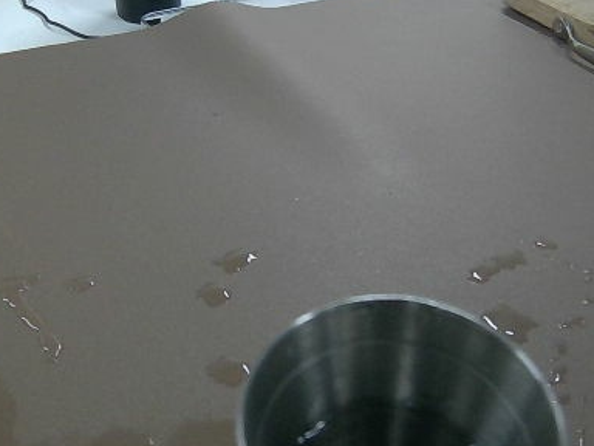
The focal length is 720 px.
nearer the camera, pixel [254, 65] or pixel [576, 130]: Pixel [576, 130]
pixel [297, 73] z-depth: 45cm
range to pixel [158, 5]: 77cm
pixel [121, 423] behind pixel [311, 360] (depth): 12cm
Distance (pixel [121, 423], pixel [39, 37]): 60cm
